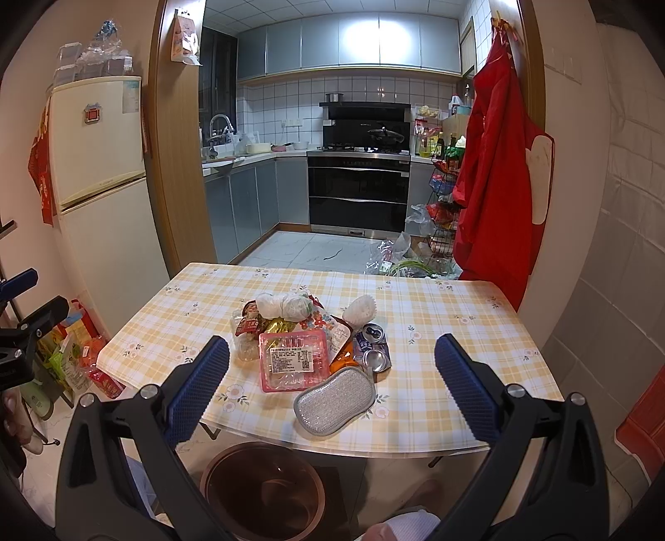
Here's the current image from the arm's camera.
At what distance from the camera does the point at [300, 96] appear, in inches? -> Somewhere near 93.5 in.
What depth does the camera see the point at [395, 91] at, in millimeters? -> I'd estimate 2120 mm.
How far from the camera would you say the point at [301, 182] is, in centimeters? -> Maybe 229.8 cm.
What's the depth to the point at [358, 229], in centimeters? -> About 240.8 cm from the camera.
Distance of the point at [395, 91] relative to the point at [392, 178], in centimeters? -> Straight line: 103.4 cm.
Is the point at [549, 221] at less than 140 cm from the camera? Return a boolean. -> True
